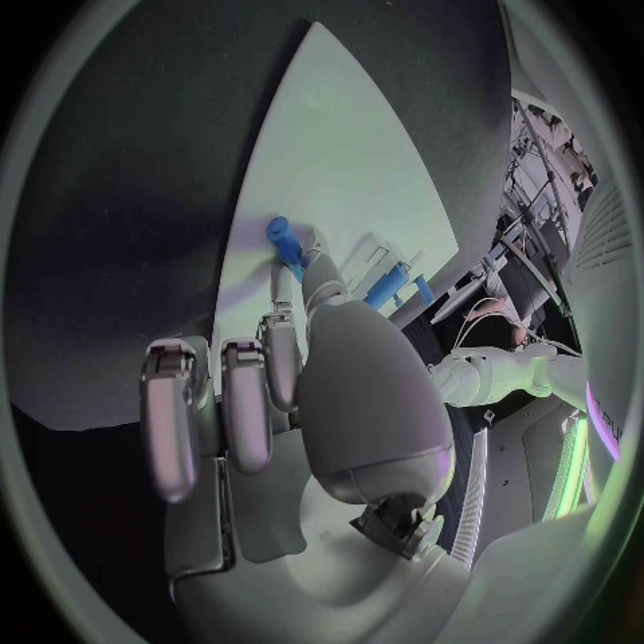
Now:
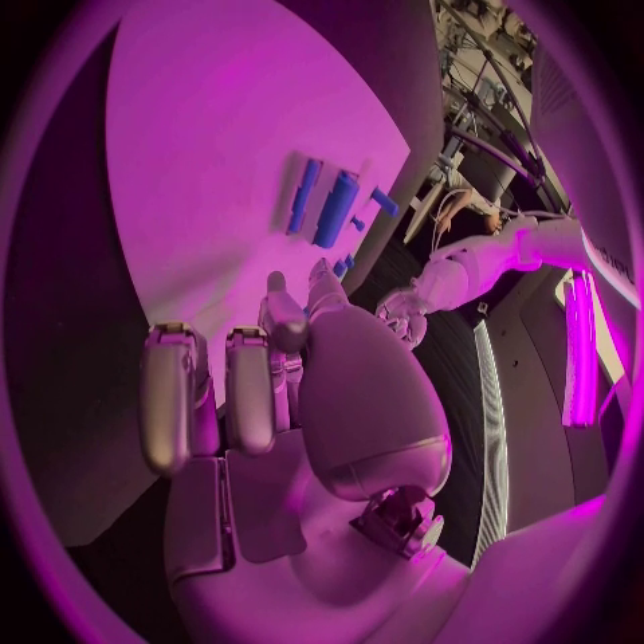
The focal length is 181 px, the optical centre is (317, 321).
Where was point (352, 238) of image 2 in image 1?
[389, 309]
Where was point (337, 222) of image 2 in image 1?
[383, 297]
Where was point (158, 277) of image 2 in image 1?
[240, 279]
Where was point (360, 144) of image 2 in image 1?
[418, 240]
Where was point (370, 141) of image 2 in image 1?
[427, 239]
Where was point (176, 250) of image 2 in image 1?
[262, 267]
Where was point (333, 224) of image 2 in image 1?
[379, 298]
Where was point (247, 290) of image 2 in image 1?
[294, 317]
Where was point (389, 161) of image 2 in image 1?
[438, 256]
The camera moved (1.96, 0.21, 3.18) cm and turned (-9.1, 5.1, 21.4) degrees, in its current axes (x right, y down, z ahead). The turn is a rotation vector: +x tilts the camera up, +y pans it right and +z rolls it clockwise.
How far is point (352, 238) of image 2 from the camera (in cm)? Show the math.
In image 1: (389, 309)
Lens distortion: too large to triangulate
Depth ≈ 29.7 cm
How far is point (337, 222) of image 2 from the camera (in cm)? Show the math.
In image 1: (383, 297)
Lens distortion: too large to triangulate
Depth ≈ 16.2 cm
